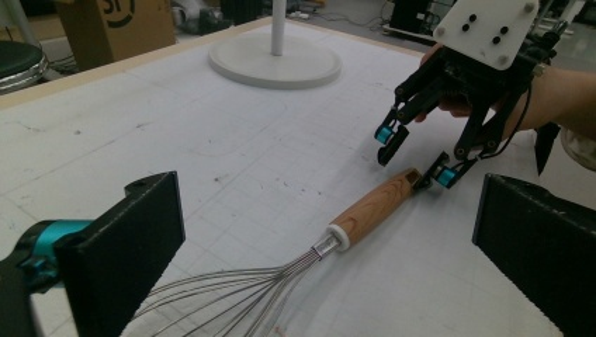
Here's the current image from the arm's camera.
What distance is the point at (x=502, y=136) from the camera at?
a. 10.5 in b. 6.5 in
a. 10.5 in
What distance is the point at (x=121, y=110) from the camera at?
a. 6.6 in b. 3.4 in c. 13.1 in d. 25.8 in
c. 13.1 in
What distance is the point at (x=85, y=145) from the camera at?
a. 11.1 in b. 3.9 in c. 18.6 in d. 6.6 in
a. 11.1 in
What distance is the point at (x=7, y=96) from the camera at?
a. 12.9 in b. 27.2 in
a. 12.9 in
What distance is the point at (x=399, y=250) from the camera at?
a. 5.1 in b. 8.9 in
b. 8.9 in
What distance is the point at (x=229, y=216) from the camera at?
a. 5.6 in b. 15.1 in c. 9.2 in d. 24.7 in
c. 9.2 in
